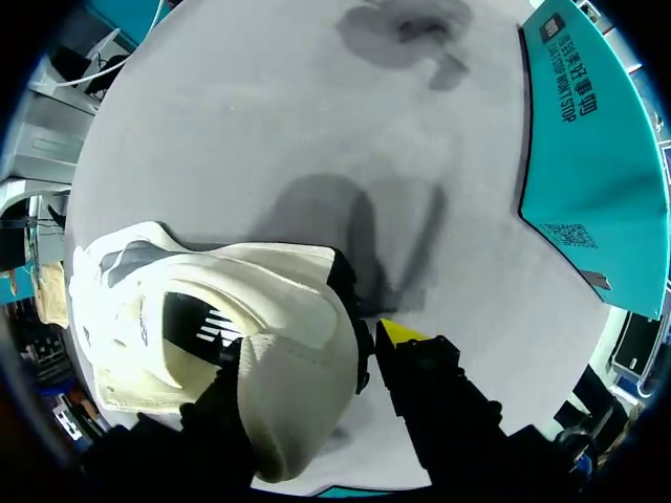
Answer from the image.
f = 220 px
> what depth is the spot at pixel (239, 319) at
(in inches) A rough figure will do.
Close to 3in.
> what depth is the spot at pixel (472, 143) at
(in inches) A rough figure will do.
Close to 6in.
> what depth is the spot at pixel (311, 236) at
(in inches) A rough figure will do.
Close to 6in.
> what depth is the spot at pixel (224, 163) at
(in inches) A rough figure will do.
Close to 6in.
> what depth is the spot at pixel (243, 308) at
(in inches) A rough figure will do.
Close to 3in.
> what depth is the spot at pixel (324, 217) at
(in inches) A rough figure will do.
Close to 6in.
